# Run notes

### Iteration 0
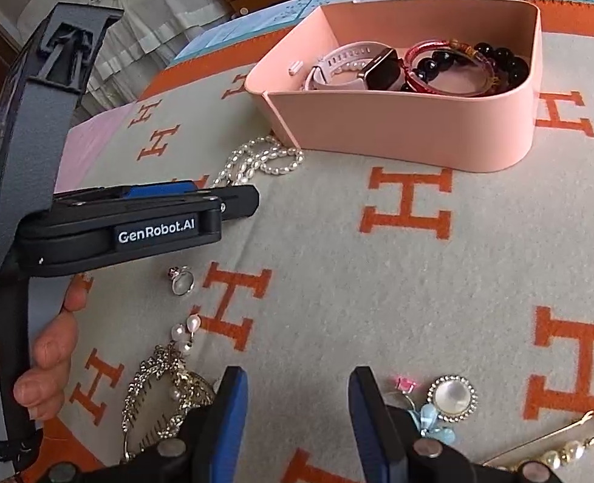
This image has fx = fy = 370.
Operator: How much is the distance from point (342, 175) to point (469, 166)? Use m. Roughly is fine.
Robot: Roughly 0.07 metres
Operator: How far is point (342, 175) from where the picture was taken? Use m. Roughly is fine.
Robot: Roughly 0.21 metres
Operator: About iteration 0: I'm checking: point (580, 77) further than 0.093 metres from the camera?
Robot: Yes

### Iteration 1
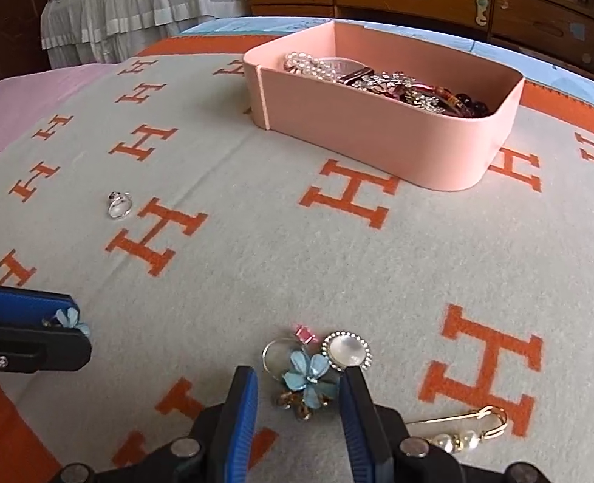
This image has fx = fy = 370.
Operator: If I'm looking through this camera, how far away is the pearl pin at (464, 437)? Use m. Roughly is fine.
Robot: Roughly 0.10 metres
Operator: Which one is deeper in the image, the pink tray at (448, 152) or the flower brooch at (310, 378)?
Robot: The pink tray
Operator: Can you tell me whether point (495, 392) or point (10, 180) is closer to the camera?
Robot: Point (495, 392)
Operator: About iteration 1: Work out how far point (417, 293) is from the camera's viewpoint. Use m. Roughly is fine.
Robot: Roughly 0.15 metres
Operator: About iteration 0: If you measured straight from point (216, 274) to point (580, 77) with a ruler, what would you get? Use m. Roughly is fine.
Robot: Roughly 0.27 metres

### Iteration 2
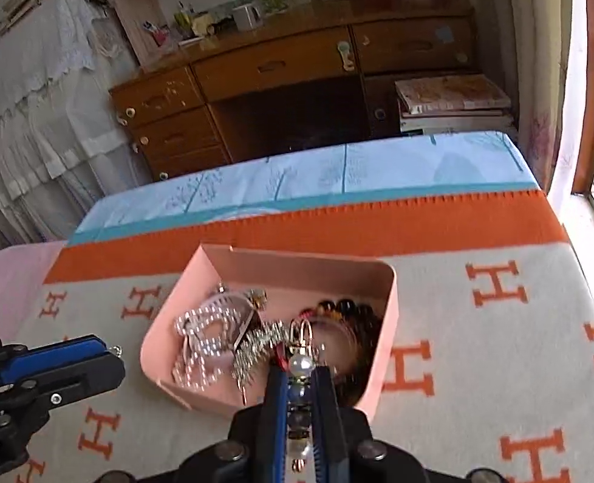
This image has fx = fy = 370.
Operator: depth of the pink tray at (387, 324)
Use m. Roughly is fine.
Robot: Roughly 0.23 metres
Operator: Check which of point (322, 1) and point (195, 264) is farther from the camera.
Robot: Point (322, 1)
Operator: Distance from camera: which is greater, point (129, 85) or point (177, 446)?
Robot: Point (129, 85)
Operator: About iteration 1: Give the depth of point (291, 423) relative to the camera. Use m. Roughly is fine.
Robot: Roughly 0.12 metres
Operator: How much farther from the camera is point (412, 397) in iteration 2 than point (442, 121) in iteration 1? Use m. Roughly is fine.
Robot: 0.06 metres
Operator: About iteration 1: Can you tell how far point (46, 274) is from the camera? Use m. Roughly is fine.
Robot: Roughly 0.18 metres
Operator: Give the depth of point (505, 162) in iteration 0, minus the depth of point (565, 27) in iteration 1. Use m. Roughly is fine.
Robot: -0.53 metres
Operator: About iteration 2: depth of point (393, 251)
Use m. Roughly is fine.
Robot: Roughly 0.33 metres
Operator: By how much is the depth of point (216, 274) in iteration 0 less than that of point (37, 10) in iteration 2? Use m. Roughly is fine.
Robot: 0.81 metres
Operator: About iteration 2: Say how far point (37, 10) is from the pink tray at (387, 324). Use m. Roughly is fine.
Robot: Roughly 1.70 metres
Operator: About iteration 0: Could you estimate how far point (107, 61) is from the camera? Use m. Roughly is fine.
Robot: Roughly 1.39 metres
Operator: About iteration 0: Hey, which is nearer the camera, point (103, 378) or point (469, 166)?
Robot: Point (469, 166)
